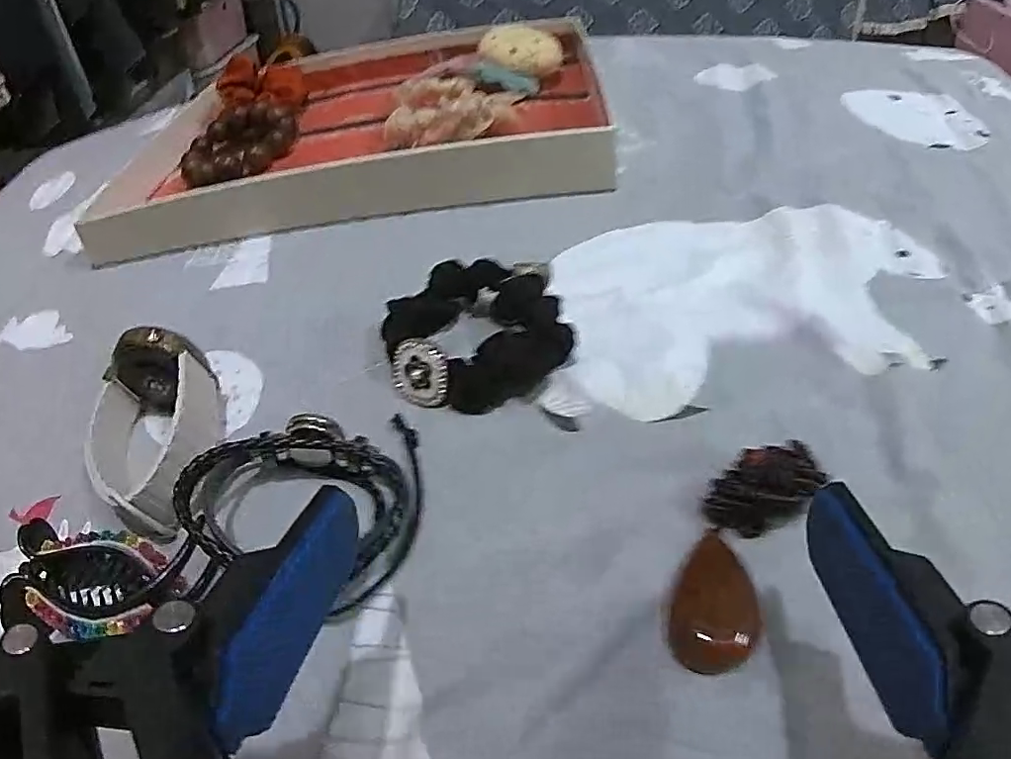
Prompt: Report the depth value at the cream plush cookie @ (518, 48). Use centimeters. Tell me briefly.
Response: The cream plush cookie @ (518, 48) is at a depth of 40.2 centimeters.

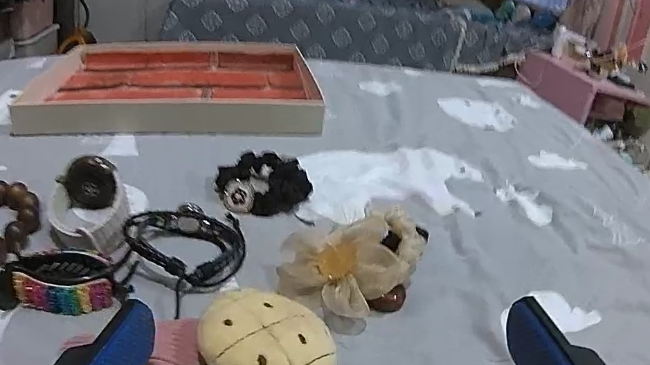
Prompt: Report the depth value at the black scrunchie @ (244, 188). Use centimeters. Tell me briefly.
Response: The black scrunchie @ (244, 188) is at a depth of 30.4 centimeters.

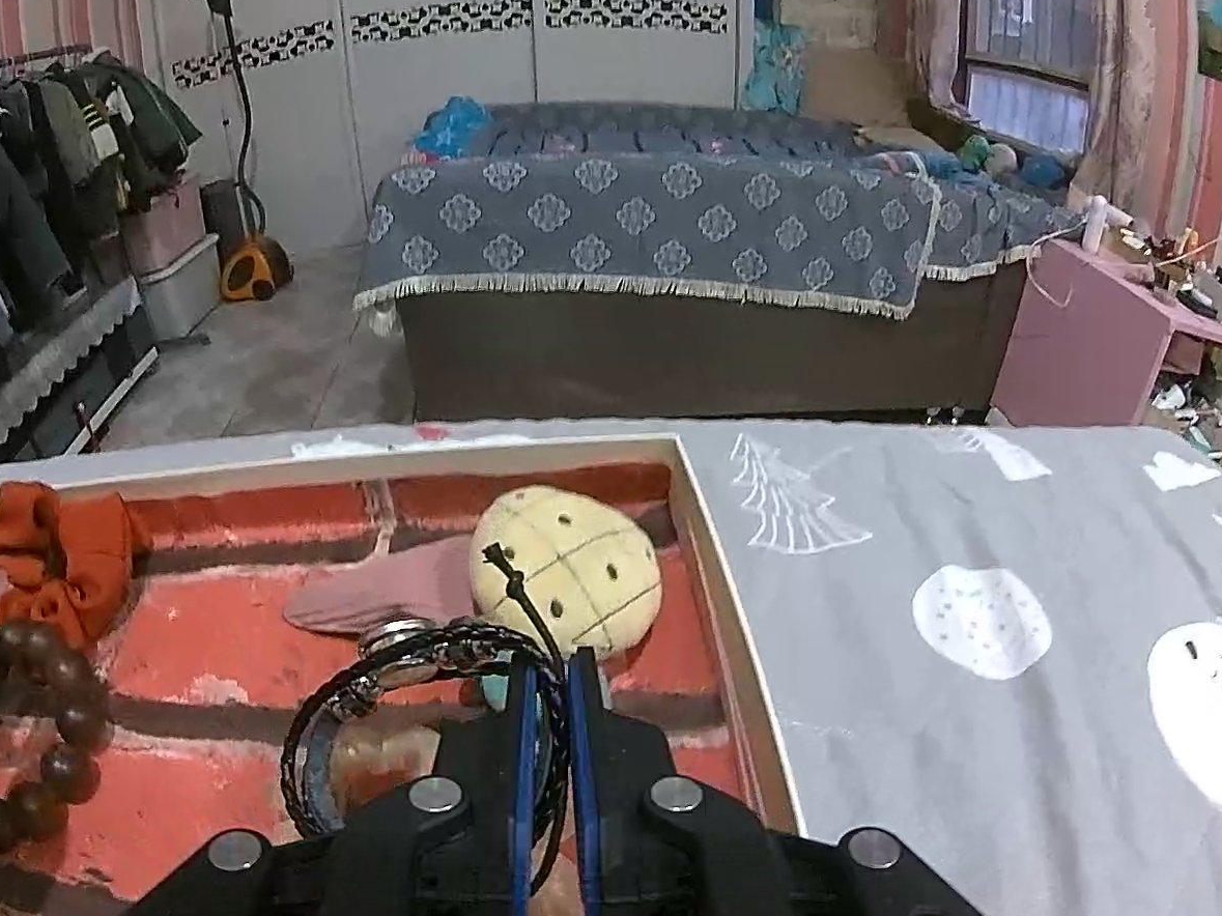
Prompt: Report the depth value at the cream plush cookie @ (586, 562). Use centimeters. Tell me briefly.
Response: The cream plush cookie @ (586, 562) is at a depth of 18.9 centimeters.

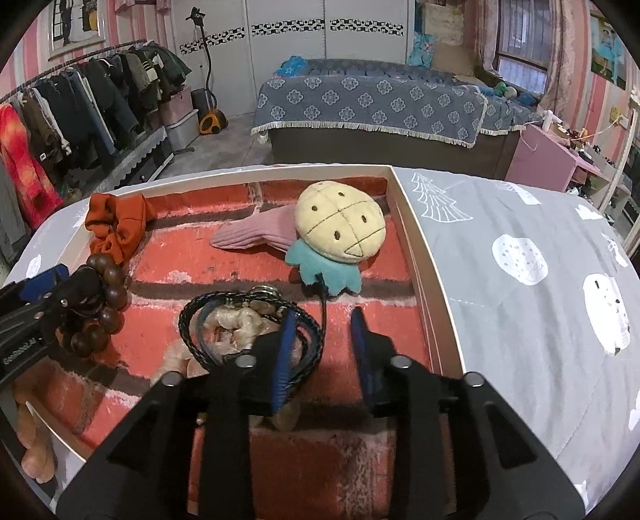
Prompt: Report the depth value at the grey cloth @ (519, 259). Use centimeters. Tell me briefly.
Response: The grey cloth @ (519, 259) is at a depth of 16.2 centimeters.

